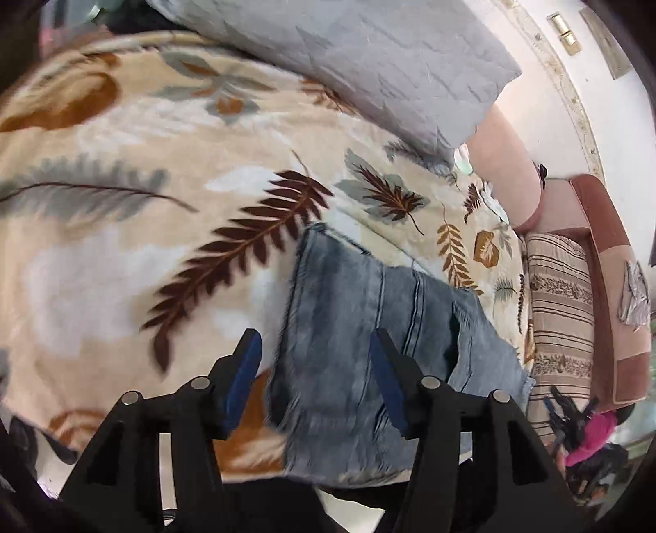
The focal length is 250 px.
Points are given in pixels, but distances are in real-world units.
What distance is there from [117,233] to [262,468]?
0.695ft

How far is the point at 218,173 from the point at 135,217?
0.081 m

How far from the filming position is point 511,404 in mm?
56

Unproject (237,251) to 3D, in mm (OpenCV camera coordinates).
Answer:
(-60, -13, 186)

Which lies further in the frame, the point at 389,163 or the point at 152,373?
the point at 389,163

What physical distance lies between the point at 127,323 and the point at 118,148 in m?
0.149

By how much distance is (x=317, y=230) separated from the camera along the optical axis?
0.683 ft

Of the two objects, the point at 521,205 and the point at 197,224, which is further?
the point at 521,205

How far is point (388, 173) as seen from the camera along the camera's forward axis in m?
0.342

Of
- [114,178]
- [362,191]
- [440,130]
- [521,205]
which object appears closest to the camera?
[114,178]

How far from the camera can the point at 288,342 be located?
0.175 metres

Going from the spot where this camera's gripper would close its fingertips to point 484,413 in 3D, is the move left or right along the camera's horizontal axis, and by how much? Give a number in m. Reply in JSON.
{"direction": "right", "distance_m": 0.056}

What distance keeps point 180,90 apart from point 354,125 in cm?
24.3

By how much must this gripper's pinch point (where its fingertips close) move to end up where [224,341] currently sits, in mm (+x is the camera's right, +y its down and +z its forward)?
(-63, 16, 32)

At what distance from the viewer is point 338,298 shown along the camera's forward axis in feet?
0.622

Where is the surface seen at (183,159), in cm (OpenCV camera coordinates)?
(-11.5, -9.4, 18.2)

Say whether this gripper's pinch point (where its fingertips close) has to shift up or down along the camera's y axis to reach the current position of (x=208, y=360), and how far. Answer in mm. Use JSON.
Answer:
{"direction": "down", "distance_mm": 28}

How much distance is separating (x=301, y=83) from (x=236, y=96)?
4.63 inches

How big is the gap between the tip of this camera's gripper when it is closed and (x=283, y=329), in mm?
58

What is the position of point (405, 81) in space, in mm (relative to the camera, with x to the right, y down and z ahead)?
(136, -284, 287)

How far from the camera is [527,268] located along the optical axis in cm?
63.3

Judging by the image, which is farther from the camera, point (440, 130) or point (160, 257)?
point (440, 130)

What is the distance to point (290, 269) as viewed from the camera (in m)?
0.207

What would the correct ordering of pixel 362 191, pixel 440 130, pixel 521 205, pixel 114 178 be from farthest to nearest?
pixel 521 205
pixel 440 130
pixel 362 191
pixel 114 178

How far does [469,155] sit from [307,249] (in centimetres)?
63.3

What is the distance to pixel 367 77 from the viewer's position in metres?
0.282

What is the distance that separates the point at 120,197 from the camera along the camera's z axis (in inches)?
5.73
